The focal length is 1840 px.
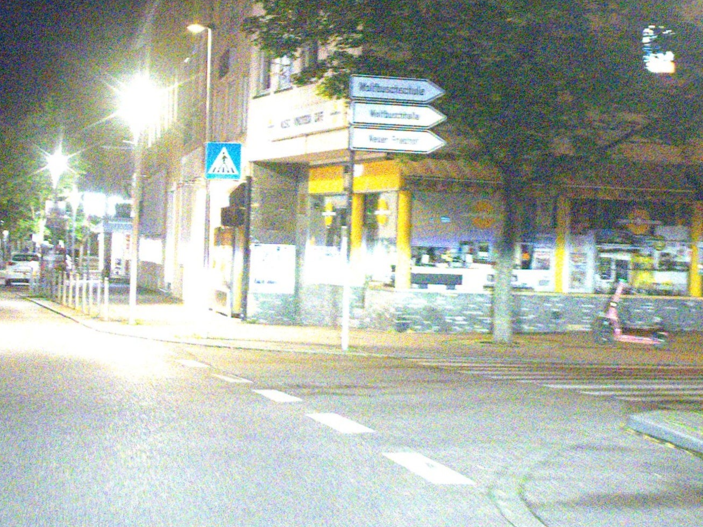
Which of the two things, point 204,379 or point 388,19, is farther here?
point 388,19

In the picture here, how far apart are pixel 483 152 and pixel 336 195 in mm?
8615

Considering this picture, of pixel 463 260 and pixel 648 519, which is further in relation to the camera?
pixel 463 260

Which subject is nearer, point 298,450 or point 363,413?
point 298,450

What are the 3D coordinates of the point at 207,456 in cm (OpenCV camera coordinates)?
(-96, 129, 1236)

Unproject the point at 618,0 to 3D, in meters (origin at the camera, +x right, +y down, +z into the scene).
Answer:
(4.16, -4.08, 28.85)

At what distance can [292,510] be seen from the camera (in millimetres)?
10061

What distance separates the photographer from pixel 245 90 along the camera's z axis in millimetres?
45111

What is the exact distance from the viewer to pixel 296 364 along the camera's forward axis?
2294cm

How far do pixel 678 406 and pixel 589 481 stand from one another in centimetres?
542

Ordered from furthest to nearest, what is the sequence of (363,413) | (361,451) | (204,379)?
(204,379) > (363,413) > (361,451)

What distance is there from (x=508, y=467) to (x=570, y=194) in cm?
2044

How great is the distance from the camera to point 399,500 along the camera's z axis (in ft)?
33.7

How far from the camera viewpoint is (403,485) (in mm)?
10887

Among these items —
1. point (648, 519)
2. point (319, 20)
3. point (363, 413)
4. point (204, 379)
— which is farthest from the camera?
point (319, 20)

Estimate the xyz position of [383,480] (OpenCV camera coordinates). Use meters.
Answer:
(0.19, 1.30, 11.09)

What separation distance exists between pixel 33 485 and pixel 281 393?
688cm

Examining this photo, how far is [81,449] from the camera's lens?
12.6m

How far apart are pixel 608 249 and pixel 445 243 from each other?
3.24 metres

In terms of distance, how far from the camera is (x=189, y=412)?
51.2 feet

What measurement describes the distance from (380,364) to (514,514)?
1342 cm

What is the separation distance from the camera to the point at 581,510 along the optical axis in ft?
32.6

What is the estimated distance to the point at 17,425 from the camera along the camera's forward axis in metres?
14.4
